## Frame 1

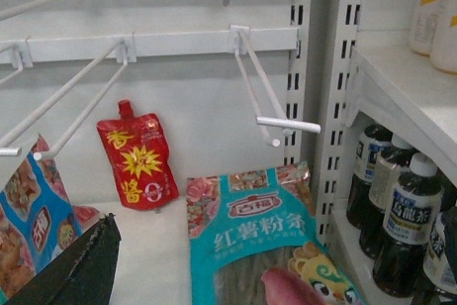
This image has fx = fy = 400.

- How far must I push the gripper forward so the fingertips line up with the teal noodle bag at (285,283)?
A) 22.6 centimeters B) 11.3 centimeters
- A
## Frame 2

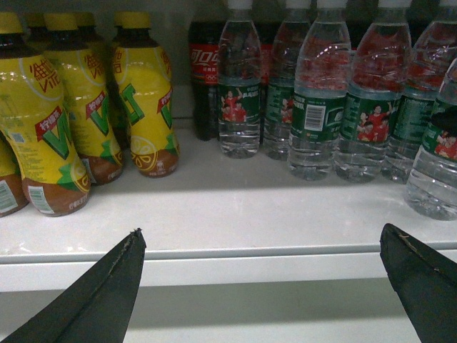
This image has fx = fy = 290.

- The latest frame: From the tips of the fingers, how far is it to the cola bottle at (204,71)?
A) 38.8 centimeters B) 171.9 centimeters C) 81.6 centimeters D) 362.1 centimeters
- A
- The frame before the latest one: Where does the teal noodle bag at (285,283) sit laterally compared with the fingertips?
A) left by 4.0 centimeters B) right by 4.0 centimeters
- B
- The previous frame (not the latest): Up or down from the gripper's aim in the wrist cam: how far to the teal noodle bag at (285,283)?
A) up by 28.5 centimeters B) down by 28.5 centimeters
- B
